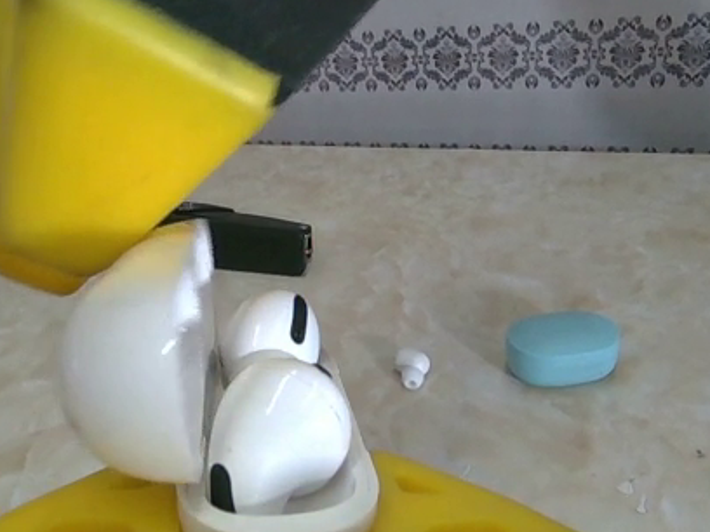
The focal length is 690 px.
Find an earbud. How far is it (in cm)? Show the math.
Location: (282, 430)
Edge pixels: (211, 436), (350, 436)
Size in the image = 350 - 211 = 139 px
True size ~ 1.4 cm
Depth = focal length * true size / size in the image = 690 * 1.4 / 139 = 6.9 cm
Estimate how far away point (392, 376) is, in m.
0.40
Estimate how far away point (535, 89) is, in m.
0.73
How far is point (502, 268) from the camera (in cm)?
48.7
